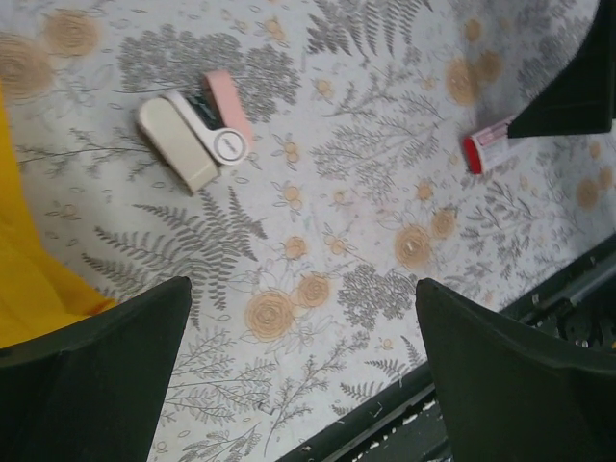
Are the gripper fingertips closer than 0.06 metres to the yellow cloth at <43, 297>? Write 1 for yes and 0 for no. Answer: 0
